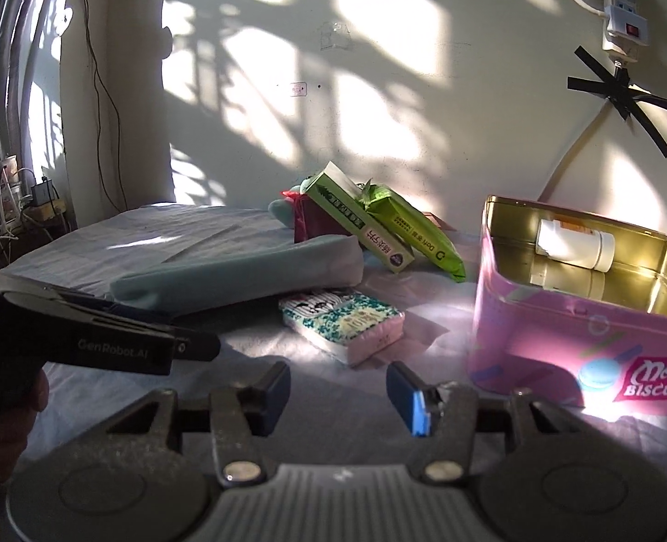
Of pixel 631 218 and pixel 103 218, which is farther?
pixel 103 218

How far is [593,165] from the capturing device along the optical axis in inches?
14.63

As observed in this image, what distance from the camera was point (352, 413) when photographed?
17.6 centimetres

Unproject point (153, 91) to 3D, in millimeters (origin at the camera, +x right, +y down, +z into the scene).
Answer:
(-406, -410, 615)

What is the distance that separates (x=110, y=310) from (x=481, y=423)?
0.746ft

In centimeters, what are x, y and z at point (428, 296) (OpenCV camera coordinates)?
(8.5, 2.2, 29.5)

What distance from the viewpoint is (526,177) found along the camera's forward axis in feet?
1.396

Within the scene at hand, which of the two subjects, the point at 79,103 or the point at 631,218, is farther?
the point at 79,103

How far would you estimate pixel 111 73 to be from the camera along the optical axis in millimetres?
636

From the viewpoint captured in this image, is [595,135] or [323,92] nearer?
[595,135]

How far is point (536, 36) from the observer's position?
1.088 feet

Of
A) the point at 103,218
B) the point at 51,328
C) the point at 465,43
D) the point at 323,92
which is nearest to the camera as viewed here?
the point at 51,328

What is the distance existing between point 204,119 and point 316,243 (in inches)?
19.62

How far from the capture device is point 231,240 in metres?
0.445

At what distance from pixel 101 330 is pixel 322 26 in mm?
535

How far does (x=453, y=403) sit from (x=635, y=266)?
1.586ft

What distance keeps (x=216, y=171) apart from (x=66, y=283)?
380mm

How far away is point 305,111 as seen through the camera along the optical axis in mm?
520

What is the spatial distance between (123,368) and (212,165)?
23.26 inches

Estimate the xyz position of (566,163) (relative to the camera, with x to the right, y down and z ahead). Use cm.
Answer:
(33.1, -16.0, 39.1)

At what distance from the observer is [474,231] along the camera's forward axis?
0.491m

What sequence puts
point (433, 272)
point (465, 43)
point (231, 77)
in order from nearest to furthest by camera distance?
point (433, 272) < point (465, 43) < point (231, 77)

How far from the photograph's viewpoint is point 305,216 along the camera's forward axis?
376 mm
